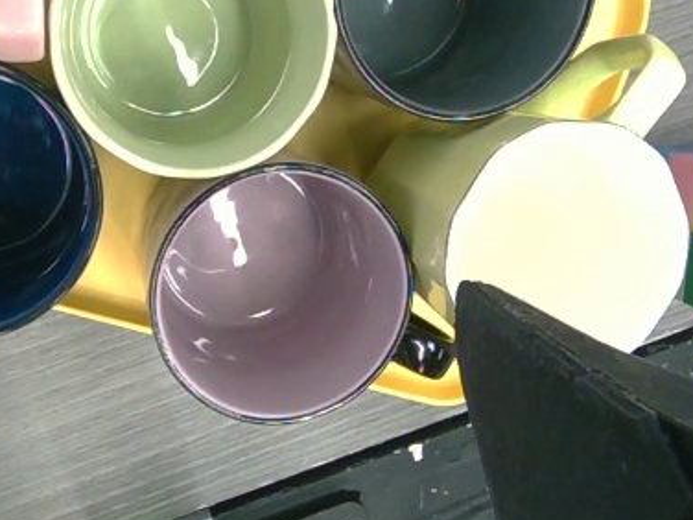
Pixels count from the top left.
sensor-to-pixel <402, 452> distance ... 40 cm.
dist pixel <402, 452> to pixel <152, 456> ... 12 cm.
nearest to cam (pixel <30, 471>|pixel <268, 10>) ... Pixel <268, 10>.
